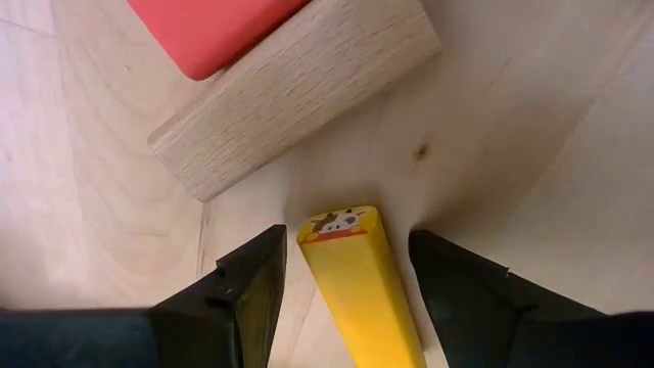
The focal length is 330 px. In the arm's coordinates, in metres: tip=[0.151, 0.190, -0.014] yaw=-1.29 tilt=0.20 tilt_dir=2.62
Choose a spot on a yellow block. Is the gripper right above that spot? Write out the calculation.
Yellow block: at (357, 281)
Spot straight below the gripper: (360, 245)
Offset right in the picture ≈ 0.001 m
Offset up in the picture ≈ -0.001 m
Picture right, in the arm's axes = (cos(yaw), sin(yaw)) = (cos(-1.29), sin(-1.29)) = (0.277, -0.961)
Picture up, in the arm's axes = (-sin(yaw), cos(yaw)) = (0.961, 0.277)
Move = offset right * picture right + offset up * picture up = 0.001 * (0.277, -0.961) + (-0.001) * (0.961, 0.277) = (-0.001, -0.001) m
Goal = tip + move = (0.151, 0.190) + (-0.001, -0.001) = (0.150, 0.189) m
Distance to move = sqrt((-0.001)^2 + (-0.001)^2) = 0.001 m
Lined up (within 0.02 m)? 0.001 < 0.02, so yes
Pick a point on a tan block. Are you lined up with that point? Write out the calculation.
Tan block: at (296, 92)
Spot straight below the gripper: (360, 245)
Offset right in the picture ≈ -0.014 m
Offset up in the picture ≈ 0.052 m
Picture right, in the arm's axes = (cos(yaw), sin(yaw)) = (cos(-1.29), sin(-1.29)) = (0.277, -0.961)
Picture up, in the arm's axes = (-sin(yaw), cos(yaw)) = (0.961, 0.277)
Move = offset right * picture right + offset up * picture up = -0.014 * (0.277, -0.961) + 0.052 * (0.961, 0.277) = (0.046, 0.028) m
Goal = tip + move = (0.151, 0.190) + (0.046, 0.028) = (0.197, 0.218) m
Distance to move = sqrt(0.046^2 + 0.028^2) = 0.054 m
Lined up (within 0.02 m)? 0.054 >= 0.02, so no
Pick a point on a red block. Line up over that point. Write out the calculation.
Red block: at (209, 30)
Spot straight below the gripper: (360, 245)
Offset right in the picture ≈ -0.030 m
Offset up in the picture ≈ 0.065 m
Picture right, in the arm's axes = (cos(yaw), sin(yaw)) = (cos(-1.29), sin(-1.29)) = (0.277, -0.961)
Picture up, in the arm's axes = (-sin(yaw), cos(yaw)) = (0.961, 0.277)
Move = offset right * picture right + offset up * picture up = -0.030 * (0.277, -0.961) + 0.065 * (0.961, 0.277) = (0.054, 0.047) m
Goal = tip + move = (0.151, 0.190) + (0.054, 0.047) = (0.205, 0.237) m
Distance to move = sqrt(0.054^2 + 0.047^2) = 0.072 m
Lined up to begin with (within 0.02 m)? 0.072 >= 0.02, so no
